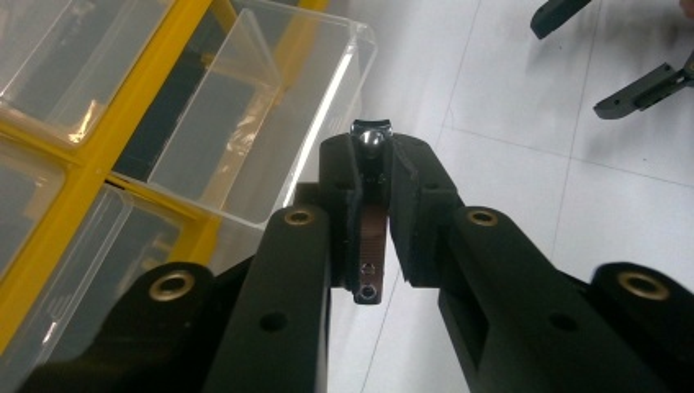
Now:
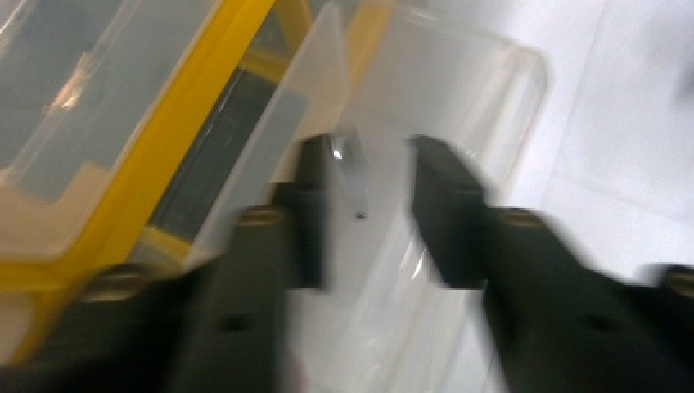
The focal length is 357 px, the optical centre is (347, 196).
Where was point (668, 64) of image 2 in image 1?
[523, 42]
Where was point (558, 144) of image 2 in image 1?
[445, 104]
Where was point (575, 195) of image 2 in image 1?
[458, 139]
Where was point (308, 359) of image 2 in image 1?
hidden
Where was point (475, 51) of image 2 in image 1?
[382, 44]
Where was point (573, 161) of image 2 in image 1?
[456, 115]
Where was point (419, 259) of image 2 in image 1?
hidden
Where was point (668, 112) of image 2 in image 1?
[524, 75]
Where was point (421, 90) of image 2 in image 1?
hidden
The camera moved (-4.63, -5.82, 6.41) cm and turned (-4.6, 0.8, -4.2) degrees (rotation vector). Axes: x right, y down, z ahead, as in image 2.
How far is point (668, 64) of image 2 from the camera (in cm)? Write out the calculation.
In image 1: (523, 42)
Lens distortion: small
Corrected for the turn = (523, 42) rotated by (4.6, -0.8, 4.2) degrees = (535, 22)
Disparity in x = 535 - 668 = -133 px
Pixels from centre = 535 - 347 = 188 px
Depth = (focal length * move right - pixels from centre * move ahead) / disparity = (357 * (-4.63) - 188 * 6.41) / (-133) = (-1652.91 - 1205.08) / (-133) = -2857.99 / (-133) = 21.5 cm
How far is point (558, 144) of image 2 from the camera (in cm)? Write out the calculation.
In image 1: (445, 104)
Lens distortion: small
Corrected for the turn = (445, 104) rotated by (4.6, -0.8, 4.2) degrees = (450, 81)
Disparity in x = 450 - 558 = -108 px
Pixels from centre = 450 - 347 = 103 px
Depth = (focal length * move right - pixels from centre * move ahead) / disparity = (357 * (-4.63) - 103 * 6.41) / (-108) = (-1652.91 - 660.23) / (-108) = -2313.14 / (-108) = 21.4 cm
